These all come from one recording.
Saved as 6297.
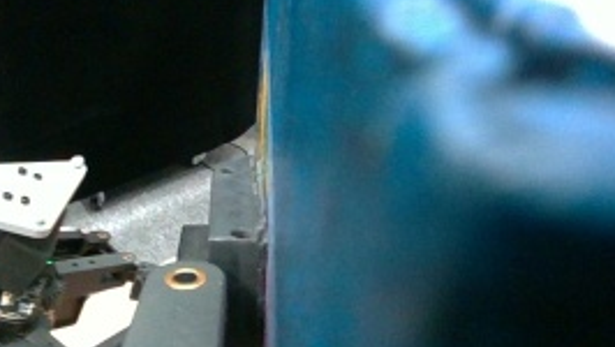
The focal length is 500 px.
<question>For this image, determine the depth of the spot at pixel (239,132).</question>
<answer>Approximately 176 centimetres.</answer>
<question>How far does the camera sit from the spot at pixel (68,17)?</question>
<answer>Approximately 112 centimetres.</answer>
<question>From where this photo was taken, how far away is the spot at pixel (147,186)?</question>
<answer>Approximately 168 centimetres.</answer>
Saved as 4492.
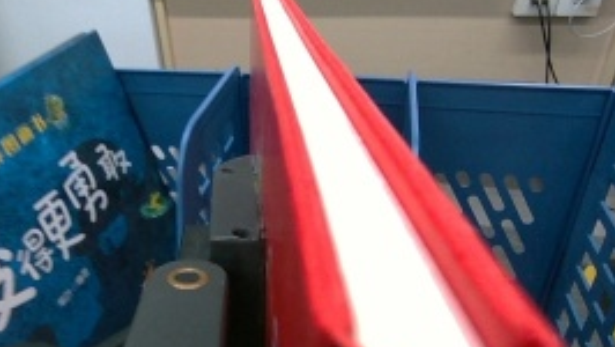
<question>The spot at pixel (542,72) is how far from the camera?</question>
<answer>Approximately 136 centimetres.</answer>
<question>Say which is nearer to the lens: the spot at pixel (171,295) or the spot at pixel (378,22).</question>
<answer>The spot at pixel (171,295).</answer>
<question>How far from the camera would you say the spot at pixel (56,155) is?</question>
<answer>Approximately 21 centimetres.</answer>
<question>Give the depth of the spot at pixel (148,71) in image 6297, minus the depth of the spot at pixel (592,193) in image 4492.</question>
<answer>112 centimetres.</answer>
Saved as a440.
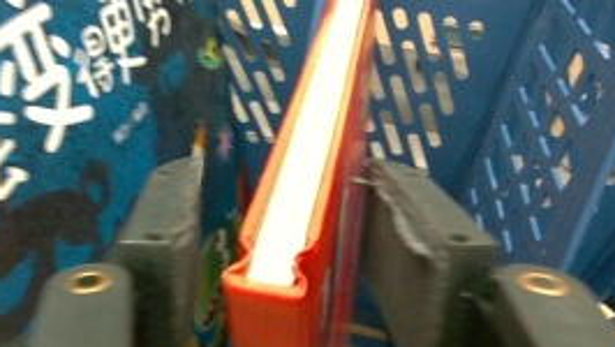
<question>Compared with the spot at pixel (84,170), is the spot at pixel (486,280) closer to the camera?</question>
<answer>Yep.</answer>
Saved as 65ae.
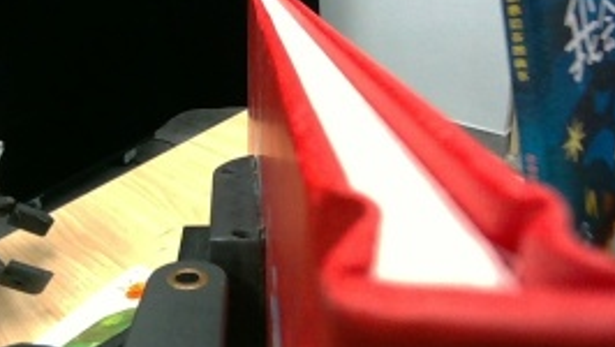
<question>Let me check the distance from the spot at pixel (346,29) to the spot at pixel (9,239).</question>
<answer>Approximately 152 centimetres.</answer>
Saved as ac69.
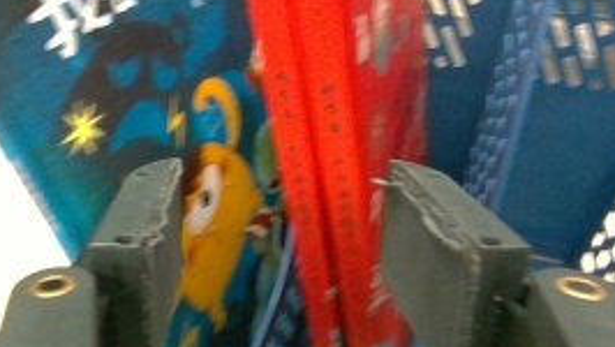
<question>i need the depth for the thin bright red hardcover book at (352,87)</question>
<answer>Approximately 14 centimetres.</answer>
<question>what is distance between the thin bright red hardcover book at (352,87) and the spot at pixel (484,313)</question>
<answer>Approximately 7 centimetres.</answer>
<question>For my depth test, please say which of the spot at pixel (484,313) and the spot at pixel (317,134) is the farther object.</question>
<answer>The spot at pixel (317,134).</answer>
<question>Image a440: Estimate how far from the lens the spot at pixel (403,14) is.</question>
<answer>Approximately 22 centimetres.</answer>
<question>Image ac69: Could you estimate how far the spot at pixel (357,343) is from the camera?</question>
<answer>Approximately 19 centimetres.</answer>
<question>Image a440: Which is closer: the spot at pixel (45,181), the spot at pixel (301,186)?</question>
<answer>The spot at pixel (301,186).</answer>
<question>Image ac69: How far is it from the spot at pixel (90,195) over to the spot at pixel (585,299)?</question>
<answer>Approximately 14 centimetres.</answer>
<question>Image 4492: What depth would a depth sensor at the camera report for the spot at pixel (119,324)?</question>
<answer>Approximately 24 centimetres.</answer>
